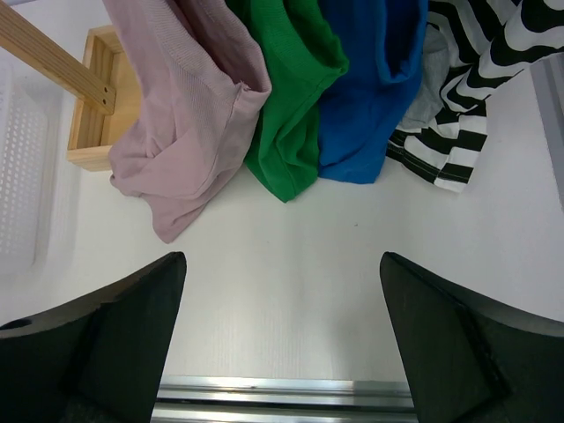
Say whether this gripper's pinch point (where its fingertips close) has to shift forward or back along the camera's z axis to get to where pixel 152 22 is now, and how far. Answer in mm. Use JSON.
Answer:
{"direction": "forward", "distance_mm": 78}

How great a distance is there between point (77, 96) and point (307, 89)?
0.412 meters

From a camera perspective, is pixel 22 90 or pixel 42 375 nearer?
pixel 42 375

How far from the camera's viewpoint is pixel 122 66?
0.596m

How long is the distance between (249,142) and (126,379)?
0.979 ft

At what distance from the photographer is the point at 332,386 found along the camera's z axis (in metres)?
0.404

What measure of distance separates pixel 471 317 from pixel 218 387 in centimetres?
42.0

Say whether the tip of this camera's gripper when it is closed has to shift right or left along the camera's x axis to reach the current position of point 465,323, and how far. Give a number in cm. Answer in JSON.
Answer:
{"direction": "right", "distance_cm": 4.4}

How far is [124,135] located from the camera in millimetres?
495

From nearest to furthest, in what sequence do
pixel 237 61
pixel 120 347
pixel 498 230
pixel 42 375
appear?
pixel 42 375 → pixel 120 347 → pixel 237 61 → pixel 498 230

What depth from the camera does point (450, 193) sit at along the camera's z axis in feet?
1.414

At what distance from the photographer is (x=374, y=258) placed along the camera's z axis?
16.95 inches

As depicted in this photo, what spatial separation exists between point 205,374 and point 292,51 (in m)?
0.388

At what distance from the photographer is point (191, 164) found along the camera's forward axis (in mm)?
438

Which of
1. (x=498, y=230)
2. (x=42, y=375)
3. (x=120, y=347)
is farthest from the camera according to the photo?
(x=498, y=230)

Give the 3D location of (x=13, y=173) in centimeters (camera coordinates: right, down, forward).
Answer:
(-39.3, -6.1, 49.3)

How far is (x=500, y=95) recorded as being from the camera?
0.450 m

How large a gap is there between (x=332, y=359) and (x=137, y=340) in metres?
0.352

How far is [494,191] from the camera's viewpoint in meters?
0.421

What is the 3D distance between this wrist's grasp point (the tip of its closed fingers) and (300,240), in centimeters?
30.8

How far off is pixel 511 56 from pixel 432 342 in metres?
0.258

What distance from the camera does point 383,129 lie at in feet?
1.299

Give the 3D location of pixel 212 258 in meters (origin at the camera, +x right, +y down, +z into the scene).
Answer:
(-0.100, 0.060, 0.475)

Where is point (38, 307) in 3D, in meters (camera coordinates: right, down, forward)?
(-0.373, 0.140, 0.514)

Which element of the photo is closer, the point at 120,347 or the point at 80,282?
the point at 120,347

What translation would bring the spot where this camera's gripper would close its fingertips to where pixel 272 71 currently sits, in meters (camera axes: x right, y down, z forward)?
(-0.008, -0.132, 0.121)

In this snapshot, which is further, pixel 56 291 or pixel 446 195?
pixel 56 291
